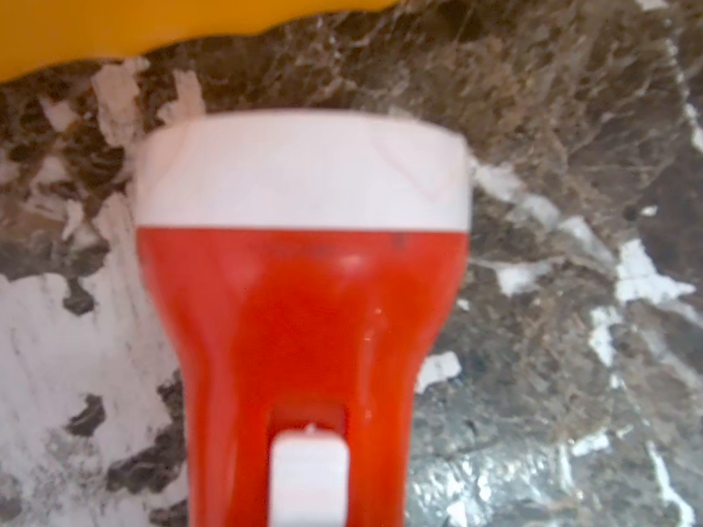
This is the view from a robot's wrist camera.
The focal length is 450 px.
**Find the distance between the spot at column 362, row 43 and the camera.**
Measured from the camera, the spot at column 362, row 43 is 9.6 centimetres away.

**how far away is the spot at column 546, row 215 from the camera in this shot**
From the viewpoint of this photo, the spot at column 546, row 215 is 10.2 centimetres away.

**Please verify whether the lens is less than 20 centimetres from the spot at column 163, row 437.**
yes

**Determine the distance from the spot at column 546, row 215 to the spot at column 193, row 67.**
The real-world distance between the spot at column 546, row 215 and the spot at column 193, row 67 is approximately 7.8 centimetres.

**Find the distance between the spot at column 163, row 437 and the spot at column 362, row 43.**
distance from the spot at column 163, row 437 to the spot at column 362, row 43 is roughly 8.6 centimetres

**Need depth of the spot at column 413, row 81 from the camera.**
By my estimate, the spot at column 413, row 81 is 9.8 centimetres from the camera.

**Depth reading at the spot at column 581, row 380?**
The camera is separated from the spot at column 581, row 380 by 10.2 centimetres.

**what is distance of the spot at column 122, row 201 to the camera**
Seen from the camera, the spot at column 122, row 201 lies at a depth of 8.8 centimetres.

